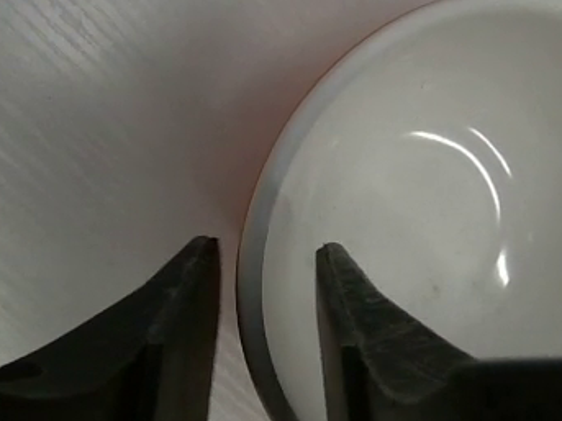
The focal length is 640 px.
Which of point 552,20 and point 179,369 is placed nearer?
point 179,369

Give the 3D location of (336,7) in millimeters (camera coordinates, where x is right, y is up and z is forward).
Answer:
(15, 55, 170)

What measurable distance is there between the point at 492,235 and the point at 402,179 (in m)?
0.03

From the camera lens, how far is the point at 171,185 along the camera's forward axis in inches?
6.62

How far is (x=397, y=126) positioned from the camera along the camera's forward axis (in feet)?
0.53

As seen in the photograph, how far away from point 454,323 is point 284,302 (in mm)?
58

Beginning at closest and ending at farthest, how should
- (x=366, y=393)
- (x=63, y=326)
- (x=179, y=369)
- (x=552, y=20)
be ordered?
(x=366, y=393), (x=179, y=369), (x=552, y=20), (x=63, y=326)

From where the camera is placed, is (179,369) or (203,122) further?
(203,122)

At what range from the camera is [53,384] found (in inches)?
2.76

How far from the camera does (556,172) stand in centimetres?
16.5

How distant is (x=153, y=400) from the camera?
7.8cm

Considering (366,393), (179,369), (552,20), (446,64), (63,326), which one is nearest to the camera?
(366,393)

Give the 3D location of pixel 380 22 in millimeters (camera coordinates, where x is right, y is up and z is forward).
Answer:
(27, 52, 173)

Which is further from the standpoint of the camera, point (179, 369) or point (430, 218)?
point (430, 218)

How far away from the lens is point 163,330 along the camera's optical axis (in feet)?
0.30

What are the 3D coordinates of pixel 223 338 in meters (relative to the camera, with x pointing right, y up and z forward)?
(-0.016, -0.035, 0.178)

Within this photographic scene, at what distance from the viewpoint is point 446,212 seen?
17.6 cm

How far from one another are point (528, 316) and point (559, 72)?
0.222 feet

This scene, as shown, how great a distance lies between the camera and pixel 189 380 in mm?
104

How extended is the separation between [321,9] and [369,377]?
0.12 m

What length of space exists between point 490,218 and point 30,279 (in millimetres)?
124

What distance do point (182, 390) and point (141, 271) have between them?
0.247 feet

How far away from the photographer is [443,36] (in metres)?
0.13
